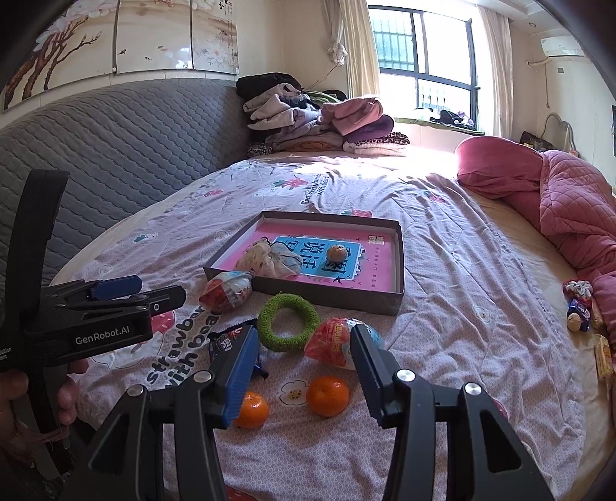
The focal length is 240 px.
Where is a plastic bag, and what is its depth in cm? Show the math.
Location: (328, 343)
Endpoints: (337, 366), (352, 318)
Apparent span = √((352 − 337)² + (366 − 318)²) = 50 px
Physical span ≈ 4.8 cm
Distance = focal length × physical span ÷ apparent span = 240 × 4.8 ÷ 50 = 23.0 cm
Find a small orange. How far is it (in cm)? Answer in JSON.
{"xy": [328, 392], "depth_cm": 19.0}
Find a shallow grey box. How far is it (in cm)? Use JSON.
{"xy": [381, 303], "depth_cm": 28.9}
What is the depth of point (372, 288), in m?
0.329
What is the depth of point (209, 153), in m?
1.059
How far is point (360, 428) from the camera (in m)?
0.179
